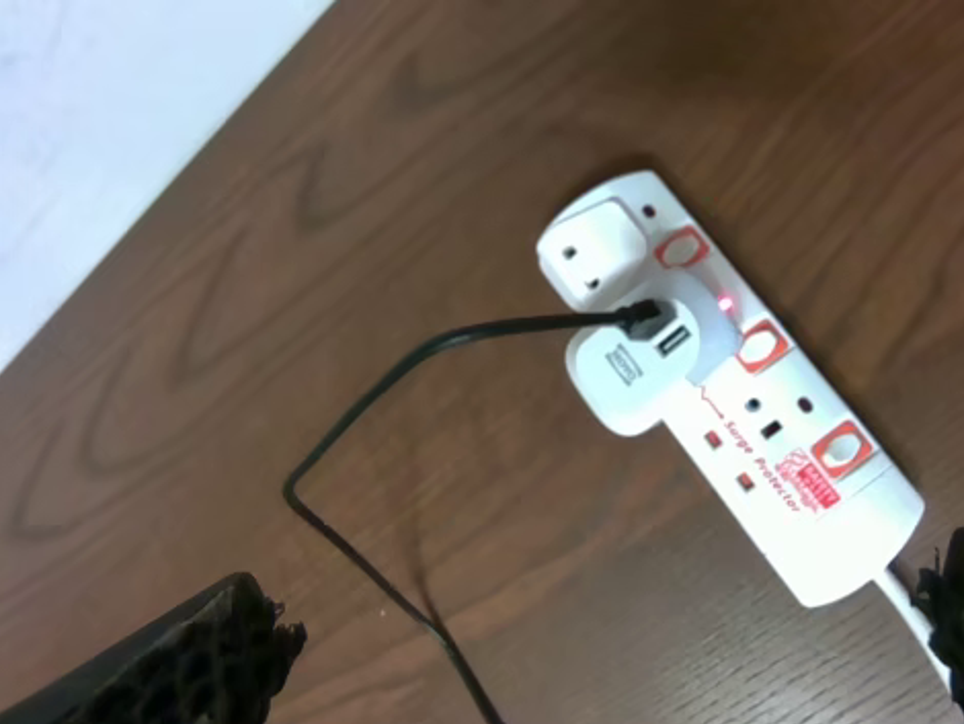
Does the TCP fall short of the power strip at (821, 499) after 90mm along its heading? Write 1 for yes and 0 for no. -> 1
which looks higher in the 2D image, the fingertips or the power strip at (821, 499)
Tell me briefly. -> The power strip at (821, 499) is higher in the 2D image.
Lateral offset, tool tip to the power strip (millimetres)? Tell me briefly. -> Roughly 98mm right for the power strip.
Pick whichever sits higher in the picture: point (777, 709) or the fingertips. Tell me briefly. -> The fingertips are higher in the picture.
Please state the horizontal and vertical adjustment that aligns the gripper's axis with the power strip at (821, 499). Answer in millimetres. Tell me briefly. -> Shift 98mm right and 93mm down.
